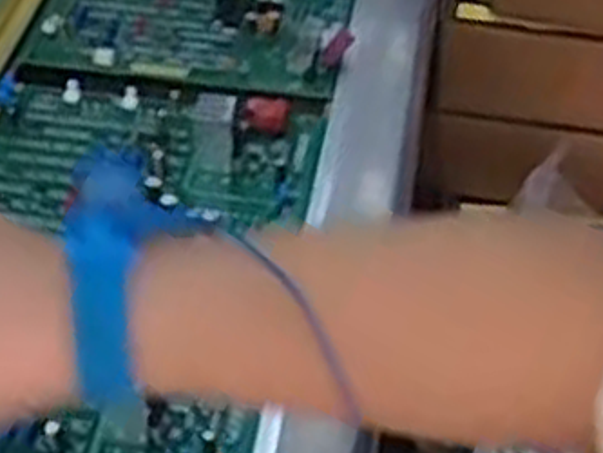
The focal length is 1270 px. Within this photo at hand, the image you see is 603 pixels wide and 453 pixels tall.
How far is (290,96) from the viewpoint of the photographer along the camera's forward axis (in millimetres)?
697

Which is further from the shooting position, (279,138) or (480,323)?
(279,138)

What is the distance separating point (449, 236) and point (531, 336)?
45 millimetres

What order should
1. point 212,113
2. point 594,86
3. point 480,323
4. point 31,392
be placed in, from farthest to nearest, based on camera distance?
point 594,86, point 212,113, point 480,323, point 31,392

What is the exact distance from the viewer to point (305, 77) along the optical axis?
0.712 metres

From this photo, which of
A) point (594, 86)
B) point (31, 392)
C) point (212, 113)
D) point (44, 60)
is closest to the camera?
point (31, 392)

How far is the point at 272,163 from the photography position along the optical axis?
648 mm

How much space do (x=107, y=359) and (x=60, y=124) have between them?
0.317 meters

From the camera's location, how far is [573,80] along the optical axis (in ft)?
2.673

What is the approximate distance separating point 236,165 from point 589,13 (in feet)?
0.857

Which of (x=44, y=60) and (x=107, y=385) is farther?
(x=44, y=60)

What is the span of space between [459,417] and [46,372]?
0.147 meters

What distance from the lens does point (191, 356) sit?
15.86 inches

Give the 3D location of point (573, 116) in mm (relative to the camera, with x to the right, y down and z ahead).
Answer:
(174, -71, 831)

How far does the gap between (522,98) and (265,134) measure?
0.229 meters

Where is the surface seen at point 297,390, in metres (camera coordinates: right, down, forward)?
(-0.001, 0.052, 0.408)

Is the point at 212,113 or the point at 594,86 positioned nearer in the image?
the point at 212,113

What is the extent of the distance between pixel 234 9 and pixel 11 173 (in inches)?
7.01

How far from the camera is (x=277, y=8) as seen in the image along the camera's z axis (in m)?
0.746

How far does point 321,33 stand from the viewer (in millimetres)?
716

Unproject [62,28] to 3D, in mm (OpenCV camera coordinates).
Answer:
(-142, -118, 741)

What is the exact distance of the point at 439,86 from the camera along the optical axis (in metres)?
0.829

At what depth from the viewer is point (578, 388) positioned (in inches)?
17.73
